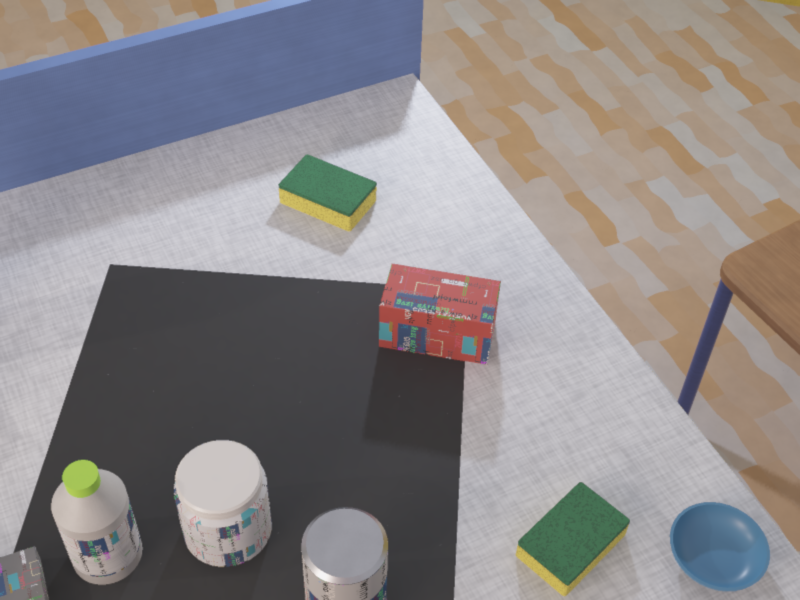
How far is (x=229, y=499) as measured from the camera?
1.00 meters

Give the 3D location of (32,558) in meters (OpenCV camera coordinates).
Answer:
(-0.338, 0.238, 1.037)

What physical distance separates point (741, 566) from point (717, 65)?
2.13 m

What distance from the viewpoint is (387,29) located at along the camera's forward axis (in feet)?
4.90

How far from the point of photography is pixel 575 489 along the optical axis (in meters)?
1.10

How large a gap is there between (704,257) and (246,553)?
1.69 m

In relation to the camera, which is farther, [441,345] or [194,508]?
[441,345]

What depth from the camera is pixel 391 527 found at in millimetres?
1097

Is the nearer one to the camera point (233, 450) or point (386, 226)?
point (233, 450)

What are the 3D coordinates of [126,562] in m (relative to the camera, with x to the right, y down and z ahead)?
(-0.252, 0.242, 1.041)

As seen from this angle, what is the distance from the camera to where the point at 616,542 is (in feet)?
3.55

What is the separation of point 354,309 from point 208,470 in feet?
1.05

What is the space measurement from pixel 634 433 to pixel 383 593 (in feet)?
1.10

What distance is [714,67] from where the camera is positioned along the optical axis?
9.676 ft

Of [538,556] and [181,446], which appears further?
[181,446]

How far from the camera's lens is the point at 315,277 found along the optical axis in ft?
4.30

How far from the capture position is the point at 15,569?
1030 millimetres

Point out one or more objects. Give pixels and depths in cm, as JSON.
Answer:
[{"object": "bottle", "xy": [96, 523], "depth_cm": 97.9}, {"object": "sponge", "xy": [328, 192], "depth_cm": 136.1}]
